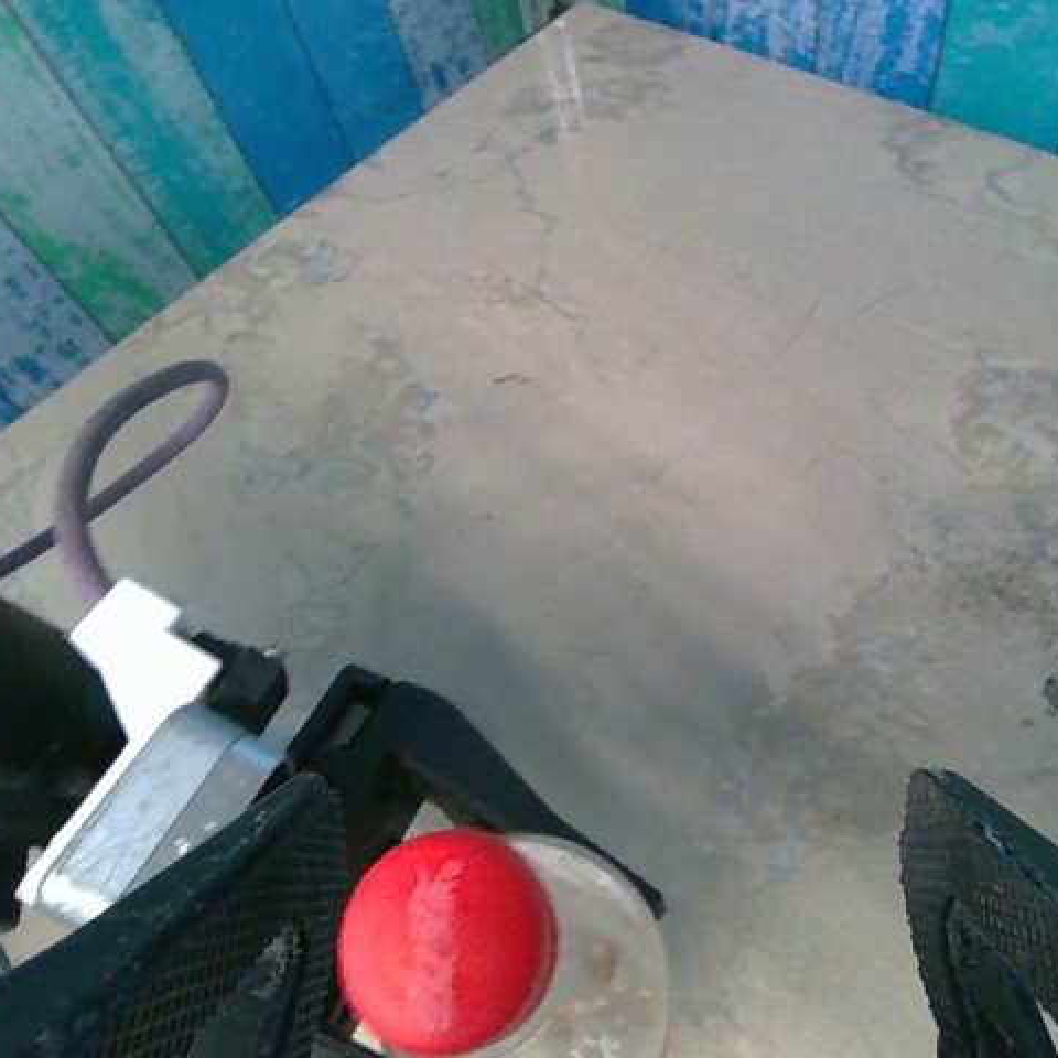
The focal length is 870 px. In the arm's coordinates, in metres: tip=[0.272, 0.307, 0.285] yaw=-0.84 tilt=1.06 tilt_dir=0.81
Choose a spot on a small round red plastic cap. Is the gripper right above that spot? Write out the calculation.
Small round red plastic cap: pixel (446, 946)
Where the gripper would land: (737, 1003)
Error right in the image ≈ -0.028 m
Error up in the image ≈ -0.010 m (measured in the arm's xy plane; from this camera angle, the point appears above the landing spot)
Image right, in the arm's axes = (cos(yaw), sin(yaw)) = (cos(-0.84), sin(-0.84)) = (0.667, -0.745)
Image up, in the arm's axes = (-sin(yaw), cos(yaw)) = (0.745, 0.667)
Move = error right × image right + error up × image up = -0.028 × (0.667, -0.745) + (-0.010) × (0.745, 0.667) = (-0.026, 0.014) m
Goal = tip + move = (0.272, 0.307) + (-0.026, 0.014) = (0.246, 0.321) m
Distance to move = √((-0.026)² + 0.014²) = 0.030 m
Lined up (within 0.02 m)? 0.030 ≥ 0.02, so no
